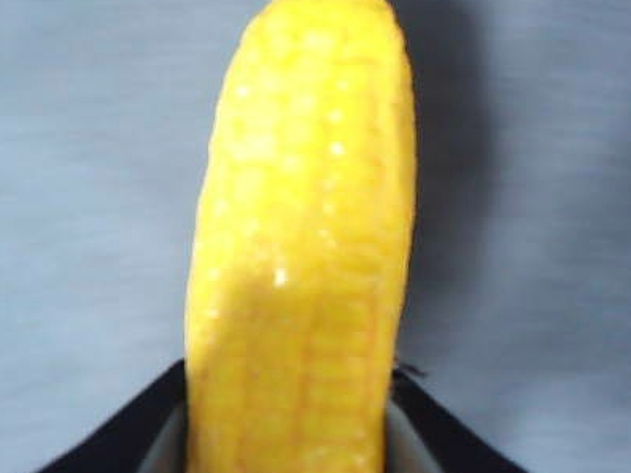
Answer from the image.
[request] Work out how far the corn at (304, 275) is from the camera's viewpoint. Round it.
[reply] ~10 centimeters
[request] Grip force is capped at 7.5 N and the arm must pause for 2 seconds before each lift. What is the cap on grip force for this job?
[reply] 7.5 N
[request] So how far away from us is pixel (272, 342) in this picture? Round it.
[reply] ~10 centimeters
[request] Is it the case that pixel (356, 180) is closer to the camera than pixel (547, 211)?
[reply] yes
[request] Depth estimate for pixel (115, 426), please. Round it.
[reply] ~10 centimeters
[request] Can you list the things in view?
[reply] A yellow ear of corn, dark gripper fingers at the bottom edge, and a blurry grey-blue surface.
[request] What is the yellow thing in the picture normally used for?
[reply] eating, or pretend food if it's a toy
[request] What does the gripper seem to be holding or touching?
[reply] an ear of corn, real or toy
